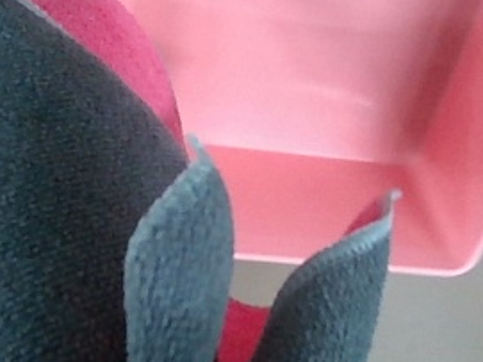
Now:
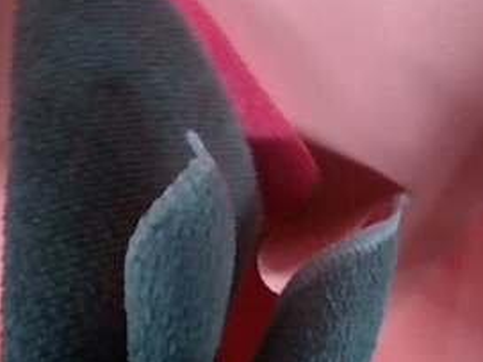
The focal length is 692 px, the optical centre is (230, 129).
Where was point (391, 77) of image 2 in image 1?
out of view
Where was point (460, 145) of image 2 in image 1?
out of view
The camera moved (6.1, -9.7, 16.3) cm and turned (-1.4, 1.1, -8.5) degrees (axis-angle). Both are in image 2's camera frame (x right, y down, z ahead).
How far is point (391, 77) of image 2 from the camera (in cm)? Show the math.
Same point in image 1: out of view, so can't triangulate
Estimated depth ≈ 24.5 cm
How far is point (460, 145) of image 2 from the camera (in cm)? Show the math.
Same point in image 1: out of view, so can't triangulate
Estimated depth ≈ 26.3 cm
